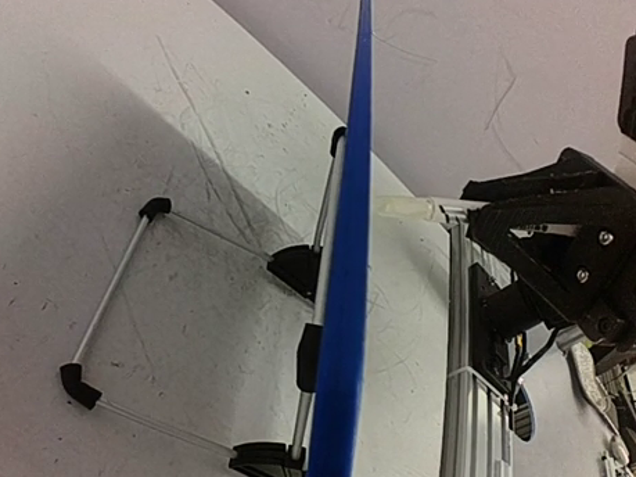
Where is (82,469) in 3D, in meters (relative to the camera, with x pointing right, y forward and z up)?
(-0.115, 0.191, -0.111)

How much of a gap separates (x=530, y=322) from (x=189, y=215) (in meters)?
0.41

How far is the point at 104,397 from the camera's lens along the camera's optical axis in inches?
8.73

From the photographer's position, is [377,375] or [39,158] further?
[377,375]

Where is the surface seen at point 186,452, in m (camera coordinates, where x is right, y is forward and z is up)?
(-0.073, 0.236, -0.118)

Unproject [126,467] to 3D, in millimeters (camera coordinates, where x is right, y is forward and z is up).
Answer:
(-98, 207, -116)

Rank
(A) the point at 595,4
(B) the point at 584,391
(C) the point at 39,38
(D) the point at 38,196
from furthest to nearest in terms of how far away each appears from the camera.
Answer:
1. (B) the point at 584,391
2. (A) the point at 595,4
3. (C) the point at 39,38
4. (D) the point at 38,196

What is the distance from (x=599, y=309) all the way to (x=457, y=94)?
48.3cm

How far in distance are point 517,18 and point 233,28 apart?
0.37 meters

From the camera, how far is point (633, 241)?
18.3 cm

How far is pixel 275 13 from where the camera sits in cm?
60.7

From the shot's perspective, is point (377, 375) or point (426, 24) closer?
point (377, 375)

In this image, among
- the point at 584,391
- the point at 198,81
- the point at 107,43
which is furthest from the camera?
the point at 584,391

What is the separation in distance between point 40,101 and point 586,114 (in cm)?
65.6

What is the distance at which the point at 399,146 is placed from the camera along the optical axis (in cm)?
67.5

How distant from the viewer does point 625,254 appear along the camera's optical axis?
0.19 metres

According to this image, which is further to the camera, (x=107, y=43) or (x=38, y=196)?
(x=107, y=43)

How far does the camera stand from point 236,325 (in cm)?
31.6

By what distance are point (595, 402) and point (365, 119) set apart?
0.88 m

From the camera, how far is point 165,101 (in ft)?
1.30

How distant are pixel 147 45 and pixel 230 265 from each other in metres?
0.25

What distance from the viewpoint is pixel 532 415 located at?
52.8 cm

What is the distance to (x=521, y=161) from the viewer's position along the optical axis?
0.65 metres
